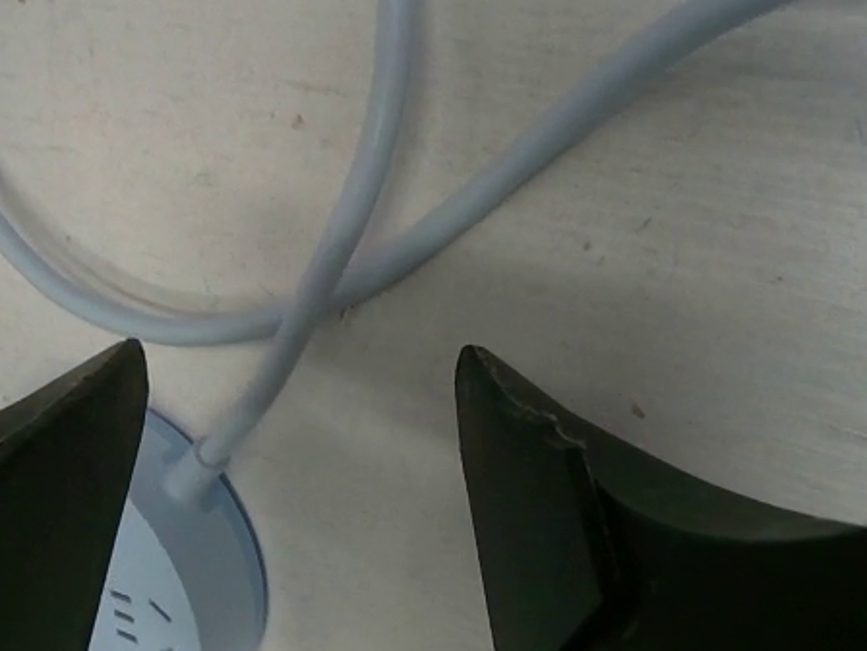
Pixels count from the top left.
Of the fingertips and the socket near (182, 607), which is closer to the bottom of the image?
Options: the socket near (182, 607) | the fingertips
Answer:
the socket near (182, 607)
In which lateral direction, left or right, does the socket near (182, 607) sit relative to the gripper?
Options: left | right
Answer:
left
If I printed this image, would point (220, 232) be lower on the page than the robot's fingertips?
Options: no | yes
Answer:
no
